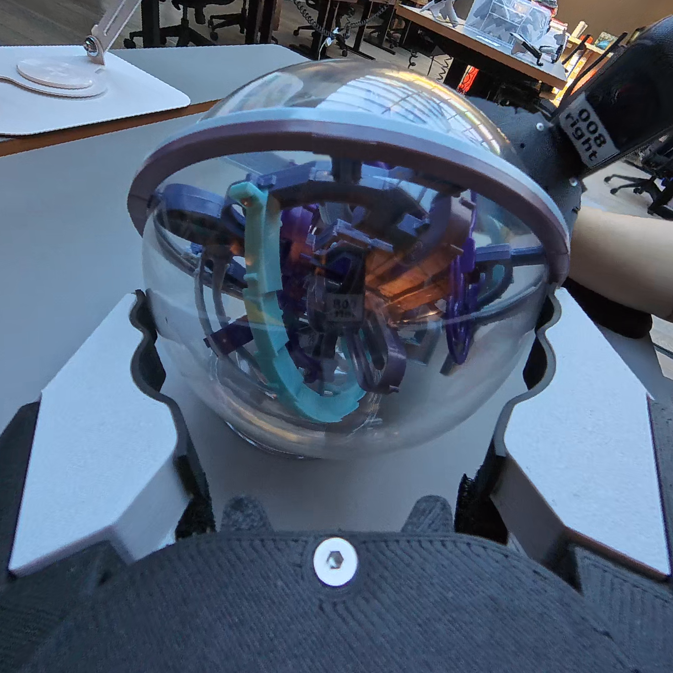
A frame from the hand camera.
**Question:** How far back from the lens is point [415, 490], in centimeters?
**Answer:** 21.3 cm

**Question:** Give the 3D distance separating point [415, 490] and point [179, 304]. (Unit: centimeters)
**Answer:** 16.5 cm

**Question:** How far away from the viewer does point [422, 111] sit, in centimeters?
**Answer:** 10.0 cm

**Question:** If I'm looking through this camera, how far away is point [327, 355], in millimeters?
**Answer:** 112 mm

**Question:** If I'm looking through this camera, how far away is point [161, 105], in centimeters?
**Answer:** 40.1 cm

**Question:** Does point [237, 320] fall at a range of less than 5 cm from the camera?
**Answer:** No

